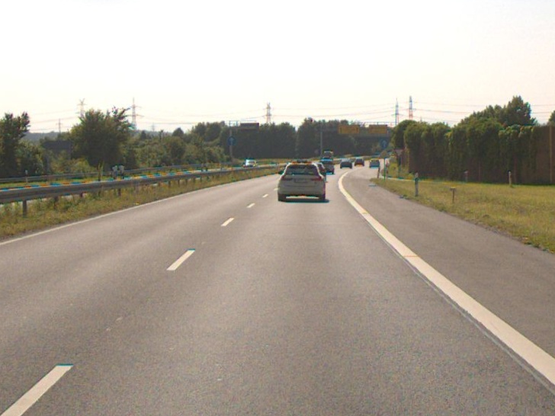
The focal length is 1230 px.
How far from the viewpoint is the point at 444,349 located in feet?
34.5

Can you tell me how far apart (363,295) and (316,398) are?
659 centimetres

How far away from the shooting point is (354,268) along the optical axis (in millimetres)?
18028

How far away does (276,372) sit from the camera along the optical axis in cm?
935

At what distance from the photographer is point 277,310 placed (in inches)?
517

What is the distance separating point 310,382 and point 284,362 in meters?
0.88

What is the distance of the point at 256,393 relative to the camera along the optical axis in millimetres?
8392

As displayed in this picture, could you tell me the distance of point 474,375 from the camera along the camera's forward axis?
923 cm

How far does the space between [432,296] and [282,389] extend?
6596 mm

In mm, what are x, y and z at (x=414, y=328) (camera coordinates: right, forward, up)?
(1314, 11797, -1099)

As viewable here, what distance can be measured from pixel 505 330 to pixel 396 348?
5.41 feet

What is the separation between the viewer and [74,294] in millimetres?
14817

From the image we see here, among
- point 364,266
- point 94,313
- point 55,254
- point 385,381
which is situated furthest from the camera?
point 55,254

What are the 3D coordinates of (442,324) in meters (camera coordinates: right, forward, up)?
(1.62, 12.05, -1.09)

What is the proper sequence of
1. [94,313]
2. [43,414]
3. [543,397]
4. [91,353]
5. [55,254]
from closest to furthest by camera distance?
[43,414], [543,397], [91,353], [94,313], [55,254]

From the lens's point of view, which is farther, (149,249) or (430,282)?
(149,249)

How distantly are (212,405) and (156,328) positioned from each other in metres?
3.79

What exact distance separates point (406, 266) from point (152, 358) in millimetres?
9637

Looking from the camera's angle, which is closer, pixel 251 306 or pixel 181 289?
pixel 251 306

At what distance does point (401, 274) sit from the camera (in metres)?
17.6

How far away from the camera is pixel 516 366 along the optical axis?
9.58 metres

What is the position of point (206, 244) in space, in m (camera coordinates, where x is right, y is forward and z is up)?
(-1.35, 23.71, -0.68)
